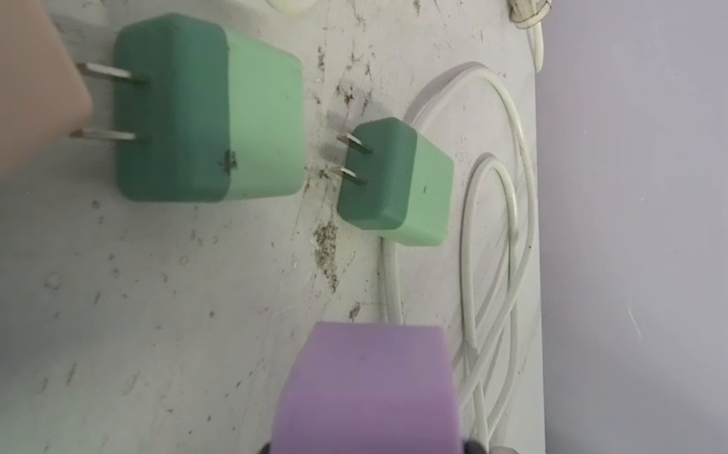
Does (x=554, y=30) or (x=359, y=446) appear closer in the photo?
(x=359, y=446)

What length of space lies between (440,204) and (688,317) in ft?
1.370

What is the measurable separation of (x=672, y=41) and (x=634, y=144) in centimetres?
9.9

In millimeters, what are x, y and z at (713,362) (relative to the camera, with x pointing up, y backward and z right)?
(-125, -492, 349)

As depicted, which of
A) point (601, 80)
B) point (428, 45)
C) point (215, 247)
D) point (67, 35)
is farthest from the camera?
point (601, 80)

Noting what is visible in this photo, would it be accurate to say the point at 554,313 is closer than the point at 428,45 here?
No

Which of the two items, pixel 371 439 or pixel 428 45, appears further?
pixel 428 45

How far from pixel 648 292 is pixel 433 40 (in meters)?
0.385

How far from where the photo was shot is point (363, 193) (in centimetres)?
19.7

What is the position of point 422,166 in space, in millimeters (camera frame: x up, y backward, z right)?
(24, -204, 24)

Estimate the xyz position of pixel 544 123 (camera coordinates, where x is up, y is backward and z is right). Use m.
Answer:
(0.109, -0.536, 0.201)

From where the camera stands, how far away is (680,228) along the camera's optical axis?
488mm

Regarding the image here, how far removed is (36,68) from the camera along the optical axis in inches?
3.37

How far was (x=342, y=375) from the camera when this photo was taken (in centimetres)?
9.4

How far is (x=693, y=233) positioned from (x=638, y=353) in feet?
0.436

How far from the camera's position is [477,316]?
33.9cm

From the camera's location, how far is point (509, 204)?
1.297ft

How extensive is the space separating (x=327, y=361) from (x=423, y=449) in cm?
2.8

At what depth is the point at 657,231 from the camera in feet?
1.635

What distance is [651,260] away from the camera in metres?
0.506

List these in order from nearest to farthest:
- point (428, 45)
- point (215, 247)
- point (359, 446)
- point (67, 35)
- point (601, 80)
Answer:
point (359, 446)
point (67, 35)
point (215, 247)
point (428, 45)
point (601, 80)

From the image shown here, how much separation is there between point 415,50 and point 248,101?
158mm

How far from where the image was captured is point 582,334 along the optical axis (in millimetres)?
553
